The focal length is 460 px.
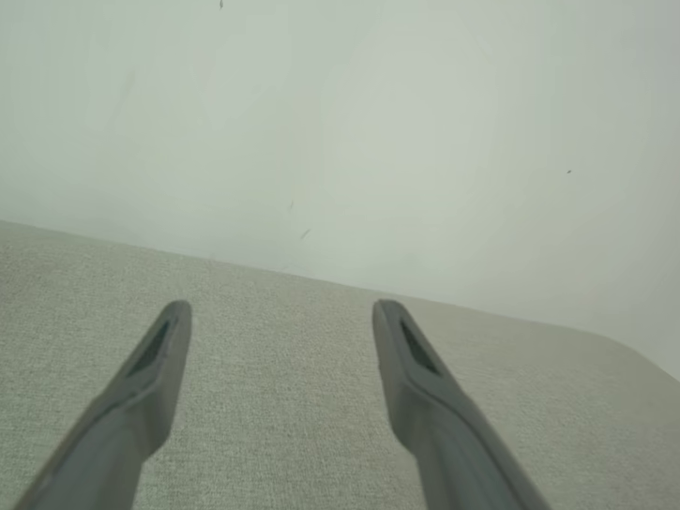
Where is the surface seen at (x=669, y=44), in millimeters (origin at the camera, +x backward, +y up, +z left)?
(-725, 306, -474)

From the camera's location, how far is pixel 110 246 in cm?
39.7

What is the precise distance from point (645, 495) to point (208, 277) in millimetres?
377

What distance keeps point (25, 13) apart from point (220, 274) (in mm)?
355

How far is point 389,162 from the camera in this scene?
0.655 meters

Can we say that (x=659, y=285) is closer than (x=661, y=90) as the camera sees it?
No

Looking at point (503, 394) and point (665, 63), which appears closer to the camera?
point (503, 394)

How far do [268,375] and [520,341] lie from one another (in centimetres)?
35.6

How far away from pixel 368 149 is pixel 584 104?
1.101 ft

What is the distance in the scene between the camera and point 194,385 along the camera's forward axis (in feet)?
0.872

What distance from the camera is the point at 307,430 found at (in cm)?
26.8

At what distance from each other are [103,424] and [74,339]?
233 millimetres

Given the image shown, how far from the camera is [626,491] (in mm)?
347

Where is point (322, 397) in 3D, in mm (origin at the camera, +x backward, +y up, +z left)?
(-302, -94, 13)

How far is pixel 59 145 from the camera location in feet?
1.651

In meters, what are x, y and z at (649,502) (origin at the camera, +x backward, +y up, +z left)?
(-0.347, -0.177, -0.220)

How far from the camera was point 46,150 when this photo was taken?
500 mm

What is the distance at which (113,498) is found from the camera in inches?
2.52

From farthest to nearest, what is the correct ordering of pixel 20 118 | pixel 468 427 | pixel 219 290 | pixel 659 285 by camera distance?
1. pixel 659 285
2. pixel 20 118
3. pixel 219 290
4. pixel 468 427

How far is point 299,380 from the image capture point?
30.7cm

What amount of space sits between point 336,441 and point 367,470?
2.3 cm

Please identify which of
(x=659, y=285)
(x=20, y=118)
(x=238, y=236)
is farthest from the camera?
(x=659, y=285)

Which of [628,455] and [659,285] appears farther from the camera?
[659,285]
